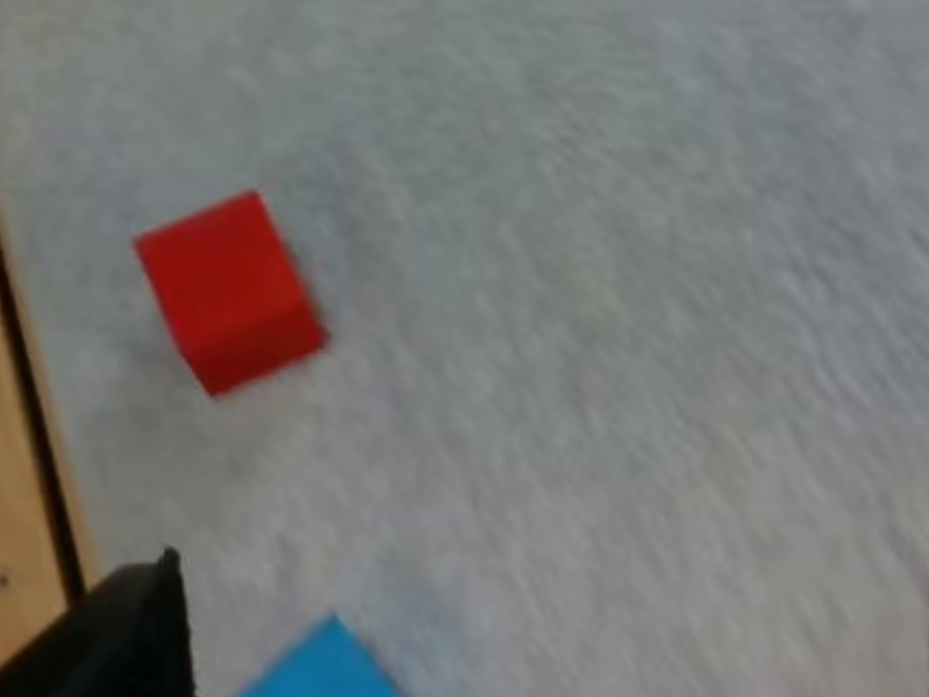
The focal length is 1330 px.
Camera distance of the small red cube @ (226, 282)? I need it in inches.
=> 15.1 in.
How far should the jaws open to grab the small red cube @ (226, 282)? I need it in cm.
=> Something like 3.8 cm.
